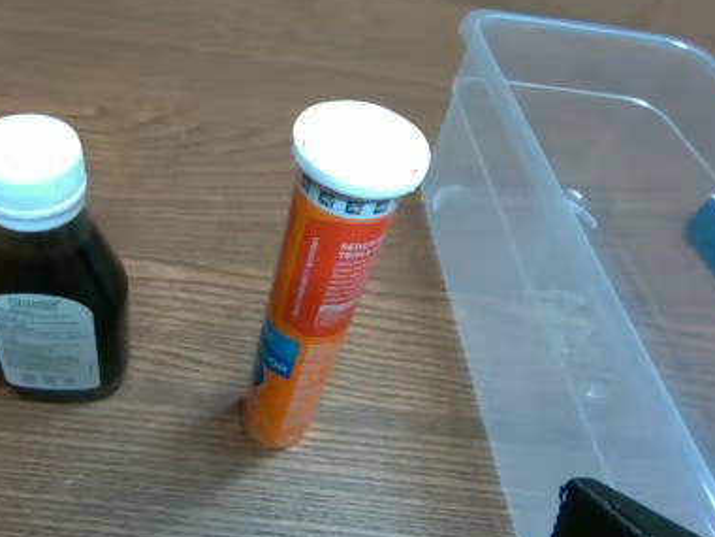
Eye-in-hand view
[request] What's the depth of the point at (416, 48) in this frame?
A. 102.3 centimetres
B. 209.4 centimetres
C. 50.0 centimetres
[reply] C. 50.0 centimetres
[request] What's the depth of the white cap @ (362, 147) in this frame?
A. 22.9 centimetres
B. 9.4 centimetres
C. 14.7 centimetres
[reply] C. 14.7 centimetres
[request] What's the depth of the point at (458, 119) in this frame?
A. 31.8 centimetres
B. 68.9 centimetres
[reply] A. 31.8 centimetres
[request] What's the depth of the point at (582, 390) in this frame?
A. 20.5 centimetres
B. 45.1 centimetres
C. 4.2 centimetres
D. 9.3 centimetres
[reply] A. 20.5 centimetres
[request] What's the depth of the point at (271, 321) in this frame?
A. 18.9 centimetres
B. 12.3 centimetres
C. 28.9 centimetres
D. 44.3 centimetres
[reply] A. 18.9 centimetres
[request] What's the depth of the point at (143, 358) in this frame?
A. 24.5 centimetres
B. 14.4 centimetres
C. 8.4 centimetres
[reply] A. 24.5 centimetres
